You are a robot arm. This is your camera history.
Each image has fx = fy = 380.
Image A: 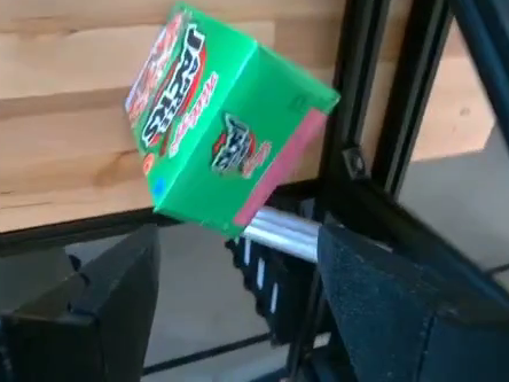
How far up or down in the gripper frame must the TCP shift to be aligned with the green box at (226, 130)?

up: 2.3cm

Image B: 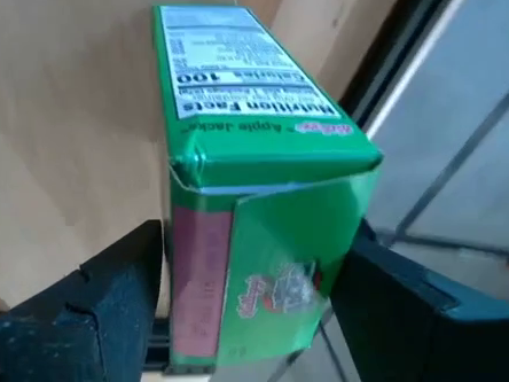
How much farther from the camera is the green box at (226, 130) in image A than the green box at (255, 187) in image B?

7.2cm

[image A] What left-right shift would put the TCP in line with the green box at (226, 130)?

left: 0.5cm

